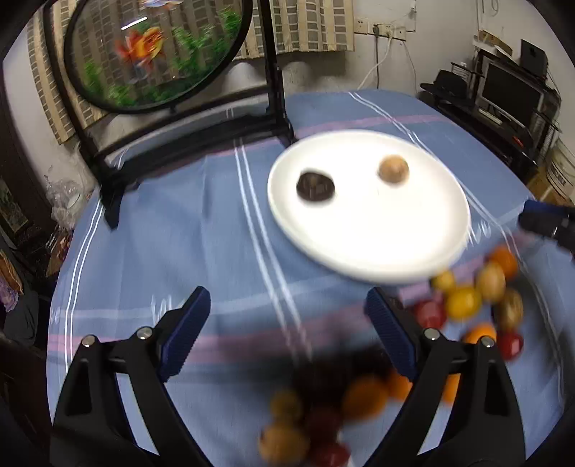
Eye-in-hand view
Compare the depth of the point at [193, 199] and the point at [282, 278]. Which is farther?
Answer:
The point at [193, 199]
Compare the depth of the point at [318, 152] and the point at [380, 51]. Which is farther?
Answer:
The point at [380, 51]
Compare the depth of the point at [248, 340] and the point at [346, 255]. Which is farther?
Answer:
The point at [346, 255]
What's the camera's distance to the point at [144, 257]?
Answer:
9.3 in
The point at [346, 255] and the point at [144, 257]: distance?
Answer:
9.5 in
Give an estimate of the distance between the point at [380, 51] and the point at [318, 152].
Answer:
39.3 in
